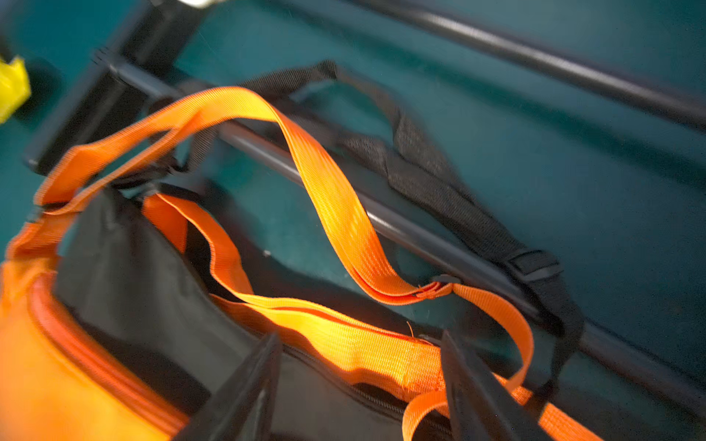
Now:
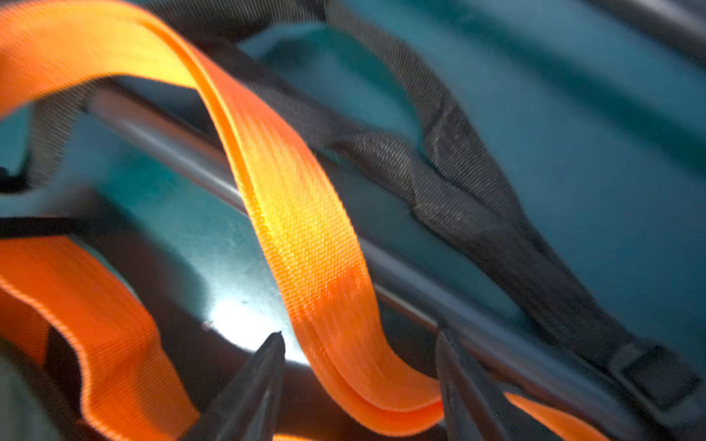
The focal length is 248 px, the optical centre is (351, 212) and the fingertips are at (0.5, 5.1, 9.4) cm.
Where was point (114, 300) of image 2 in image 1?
[221, 232]
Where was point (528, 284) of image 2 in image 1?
[462, 223]
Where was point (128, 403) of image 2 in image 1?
[227, 279]
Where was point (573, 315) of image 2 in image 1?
[493, 241]
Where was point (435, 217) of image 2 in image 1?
[400, 183]
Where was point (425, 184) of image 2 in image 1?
[394, 165]
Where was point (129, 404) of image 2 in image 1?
[228, 279]
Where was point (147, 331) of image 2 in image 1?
[235, 254]
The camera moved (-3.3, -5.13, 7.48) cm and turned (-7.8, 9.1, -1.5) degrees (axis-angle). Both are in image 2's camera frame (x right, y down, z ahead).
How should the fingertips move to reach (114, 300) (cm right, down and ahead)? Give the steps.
In image 1: (221, 232)
Lens distortion: small
Without the rotation = (221, 232) rotated by (7.8, -9.1, 1.5) degrees = (166, 194)
Disparity in y = 194 − 300 = -106 px
Pixels from centre = 194 − 212 = -18 px
Depth = (focal length × move down − pixels from centre × move ahead) / disparity = (248 × (-5.13) − (-18) × 7.48) / (-106) = (-1272.24 − (-134.64)) / (-106) = -1137.6 / (-106) = 10.7 cm
Right of the camera ≈ -10.3 cm
Down from the camera ≈ 3.6 cm
From the fingertips = (right, down, depth) − fingertips = (-10.3, 3.6, 10.7) − (0.5, 5.1, 9.4) = (-10.8, -1.5, 1.3) cm
Between the fingers? no
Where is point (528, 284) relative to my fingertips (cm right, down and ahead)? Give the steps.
In image 1: (462, 223)
Lens distortion: small
Without the rotation = (462, 223) rotated by (7.8, -9.1, 1.5) degrees = (418, 192)
Disparity in x = 418 − 528 = -110 px
Pixels from centre = 418 − 351 = 67 px
Depth = (focal length × move right − pixels from centre × move ahead) / disparity = (248 × (-3.3) − 67 × 7.48) / (-110) = (-818.4 − 501.16) / (-110) = -1319.56 / (-110) = 12.0 cm
Right of the camera ≈ 8.6 cm
Down from the camera ≈ 3.3 cm
From the fingertips = (right, down, depth) − fingertips = (8.6, 3.3, 12.0) − (0.5, 5.1, 9.4) = (8.1, -1.8, 2.6) cm
Between the fingers? no
